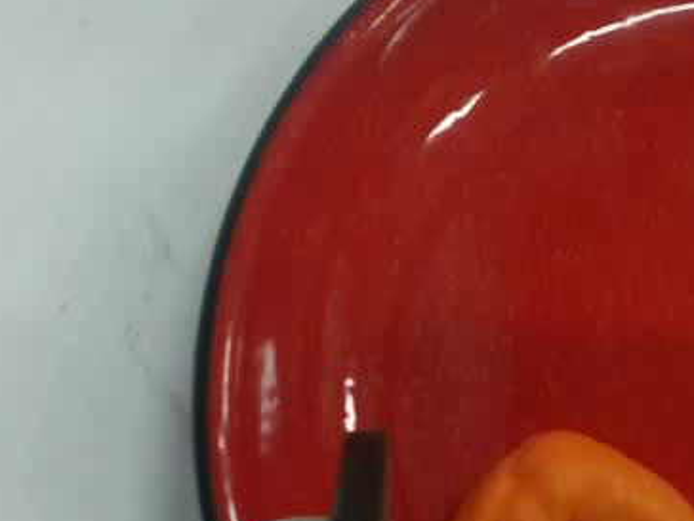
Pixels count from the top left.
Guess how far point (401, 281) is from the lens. 26.7 cm.
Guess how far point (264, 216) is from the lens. 24.7 cm.
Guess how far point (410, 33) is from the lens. 26.2 cm.
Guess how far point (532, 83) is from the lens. 27.5 cm.
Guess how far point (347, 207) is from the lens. 26.5 cm.
